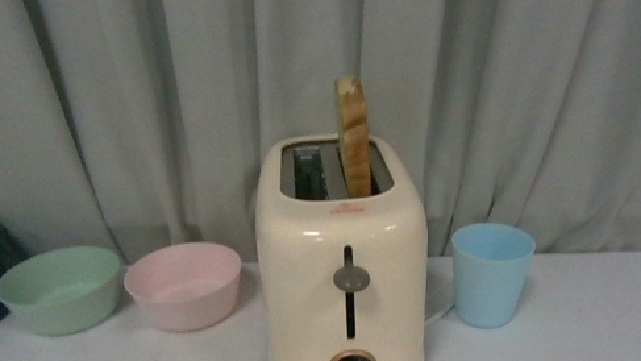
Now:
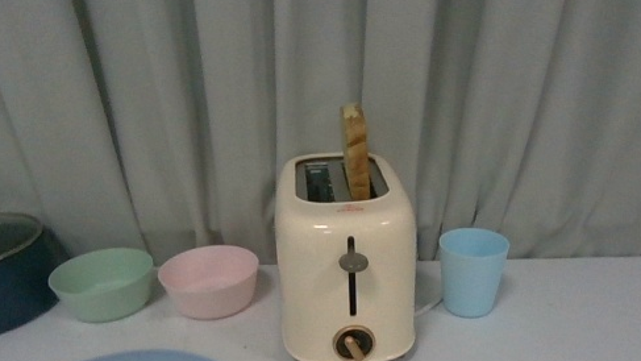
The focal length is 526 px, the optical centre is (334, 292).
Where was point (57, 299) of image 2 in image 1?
[7, 311]
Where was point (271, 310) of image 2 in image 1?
[257, 319]
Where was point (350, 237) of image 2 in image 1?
[347, 247]
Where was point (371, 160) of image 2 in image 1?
[372, 144]
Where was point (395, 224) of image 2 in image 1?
[402, 229]
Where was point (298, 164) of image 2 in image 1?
[284, 149]
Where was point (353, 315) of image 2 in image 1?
[351, 338]
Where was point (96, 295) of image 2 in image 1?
[52, 306]
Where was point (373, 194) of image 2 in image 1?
[374, 188]
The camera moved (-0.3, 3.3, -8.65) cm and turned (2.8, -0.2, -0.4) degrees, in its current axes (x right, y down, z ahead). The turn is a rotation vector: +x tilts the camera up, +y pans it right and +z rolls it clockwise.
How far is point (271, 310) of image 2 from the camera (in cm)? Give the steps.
Match in image 1: (257, 319)
Lens distortion: small
Without the rotation = (257, 319) rotated by (-2.8, 0.2, 0.4) degrees = (258, 344)
Parallax in y = 344 - 310 = 34 px
Pixels from centre = 344 - 292 = 52 px
Depth = (focal length * move down - pixels from centre * move ahead) / parallax = (526 * 3.3 - 52 * (-8.65)) / 34 = (1735.8 - (-449.8)) / 34 = 2185.6 / 34 = 64.3 cm
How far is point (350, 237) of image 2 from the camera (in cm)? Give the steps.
Match in image 1: (347, 247)
Lens distortion: small
Without the rotation = (347, 247) rotated by (-2.8, 0.2, 0.4) degrees = (349, 273)
Parallax in y = 273 - 237 = 36 px
Pixels from centre = 273 - 292 = -19 px
Depth = (focal length * move down - pixels from centre * move ahead) / parallax = (526 * 3.3 - (-19) * (-8.65)) / 36 = (1735.8 - 164.35) / 36 = 1571.45 / 36 = 43.7 cm
